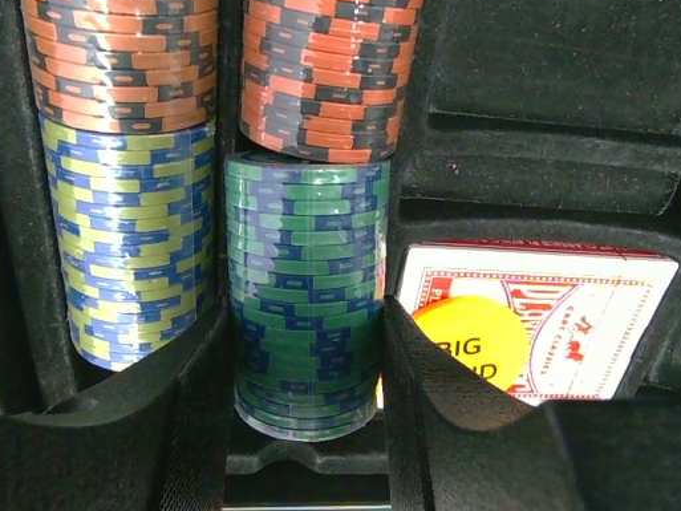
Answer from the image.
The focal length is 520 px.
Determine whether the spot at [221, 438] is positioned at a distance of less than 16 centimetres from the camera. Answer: Yes.
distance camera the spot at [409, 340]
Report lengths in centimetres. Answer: 10.9 centimetres.
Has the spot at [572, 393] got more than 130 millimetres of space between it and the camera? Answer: Yes.
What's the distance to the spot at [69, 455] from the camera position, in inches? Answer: 1.9 inches.
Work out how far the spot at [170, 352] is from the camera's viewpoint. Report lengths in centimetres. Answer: 10.2 centimetres.
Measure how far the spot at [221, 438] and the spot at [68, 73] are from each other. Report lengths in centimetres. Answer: 8.2 centimetres.
